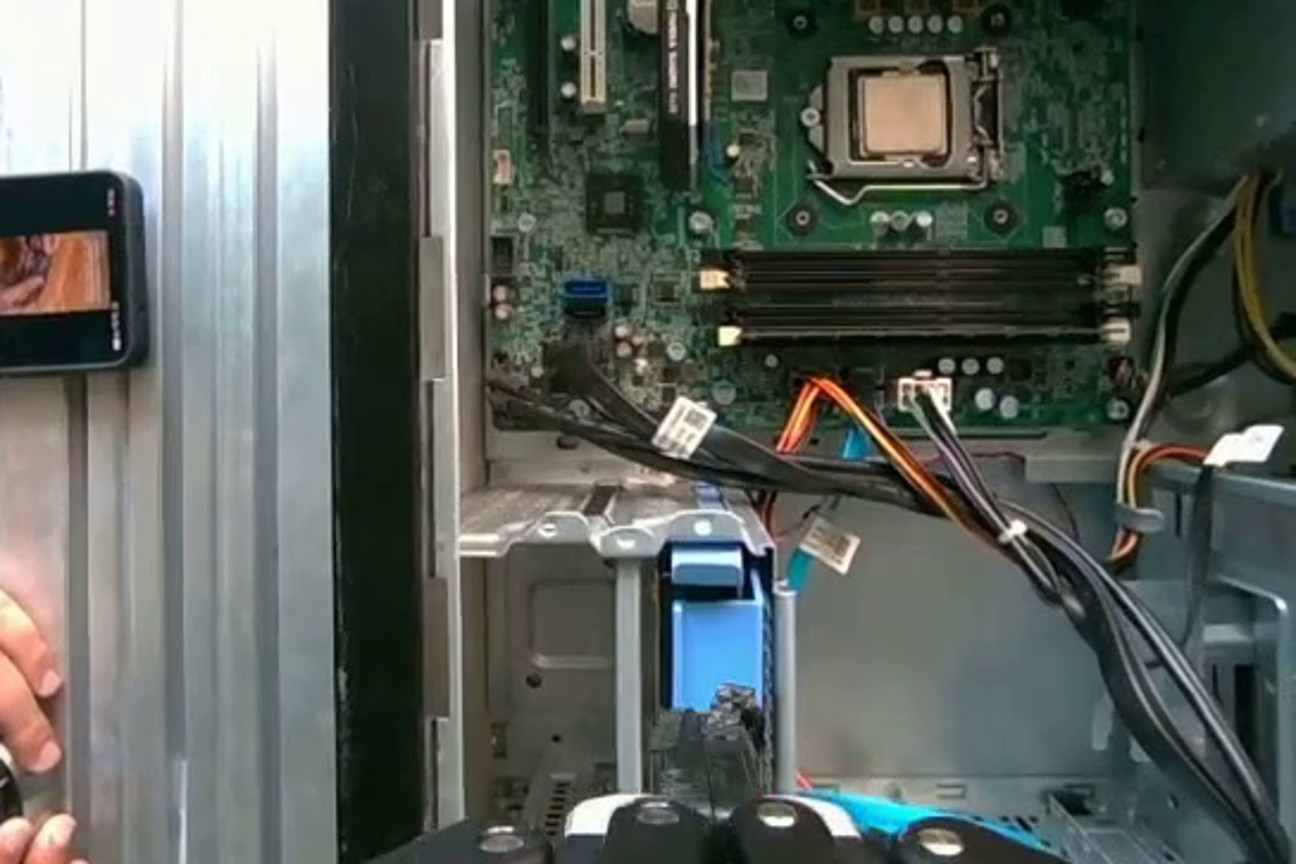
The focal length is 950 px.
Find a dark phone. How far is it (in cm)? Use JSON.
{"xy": [10, 274], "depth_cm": 37.3}
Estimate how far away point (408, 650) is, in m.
0.203
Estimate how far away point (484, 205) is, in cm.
35.9
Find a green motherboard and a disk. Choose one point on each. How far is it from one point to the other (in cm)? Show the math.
Green motherboard: at (832, 155), depth ~ 35.3 cm
Disk: at (708, 620), depth ~ 21.9 cm
Difference across the image ~ 15.1 cm
Depth difference = 35.3 - 21.9 = 13.4 cm
Distance = sqrt(difference across the image**2 + depth difference**2) = sqrt(15.1**2 + 13.4**2) = 20.2 cm
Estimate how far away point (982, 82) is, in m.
0.352
